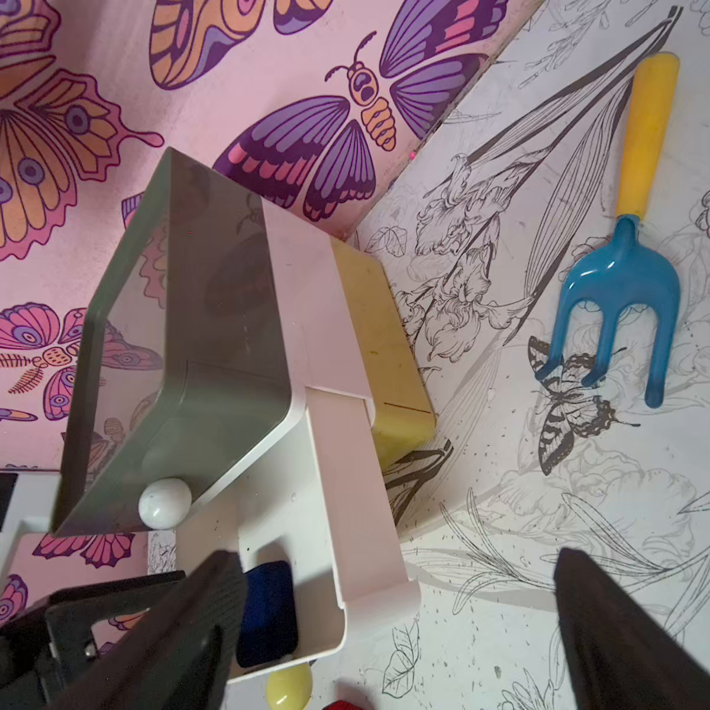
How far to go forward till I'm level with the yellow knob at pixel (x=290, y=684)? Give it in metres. 0.069 metres.
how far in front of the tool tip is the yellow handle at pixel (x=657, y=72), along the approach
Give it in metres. 0.242 metres.
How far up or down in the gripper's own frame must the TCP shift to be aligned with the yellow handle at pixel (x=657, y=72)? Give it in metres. 0.121 metres up.
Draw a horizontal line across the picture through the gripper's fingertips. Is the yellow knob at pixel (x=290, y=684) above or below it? Below.
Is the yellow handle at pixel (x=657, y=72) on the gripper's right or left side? Right.
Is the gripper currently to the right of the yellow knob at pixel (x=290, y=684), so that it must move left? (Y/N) Y.
